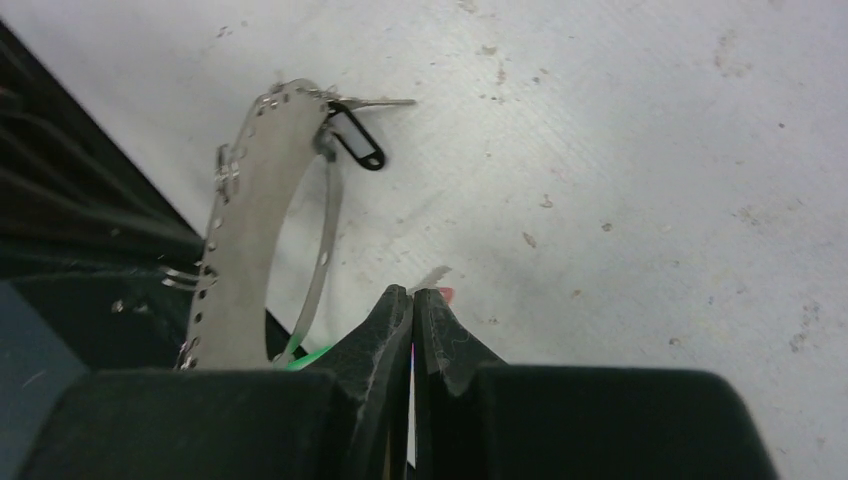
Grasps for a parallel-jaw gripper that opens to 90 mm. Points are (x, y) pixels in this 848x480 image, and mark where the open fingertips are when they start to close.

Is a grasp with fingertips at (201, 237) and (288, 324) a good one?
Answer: Yes

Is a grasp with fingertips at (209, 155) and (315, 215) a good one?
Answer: Yes

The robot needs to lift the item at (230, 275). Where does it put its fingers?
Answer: [[217, 165], [304, 209]]

